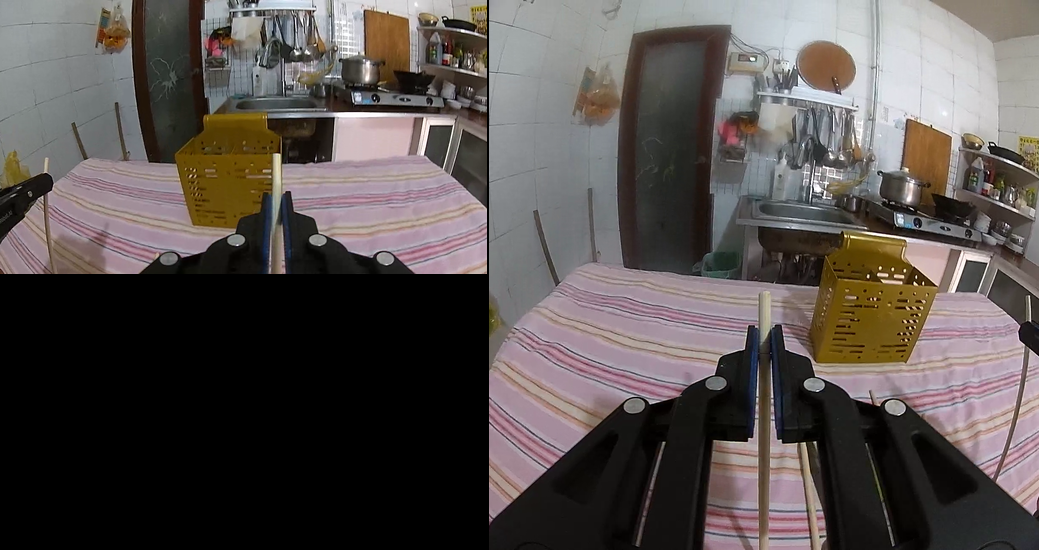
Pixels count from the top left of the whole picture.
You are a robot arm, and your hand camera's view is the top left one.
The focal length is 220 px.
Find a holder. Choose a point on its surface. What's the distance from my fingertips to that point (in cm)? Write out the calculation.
Where the fingertips would meet: at (277, 201), depth ≈ 12.9 cm
Holder: at (225, 188), depth ≈ 30.3 cm
Forward = object depth - fingertip depth = 30.3 - 12.9 = 17.4 cm
Right of the fingertips ≈ -7.3 cm
Down from the fingertips ≈ 3.2 cm
Distance = √(forward² + right² + down²) = √(17.4² + (-7.3)² + 3.2²) = 19.1 cm
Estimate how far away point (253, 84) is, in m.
1.525
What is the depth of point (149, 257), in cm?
24.9
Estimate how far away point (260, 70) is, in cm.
146.3
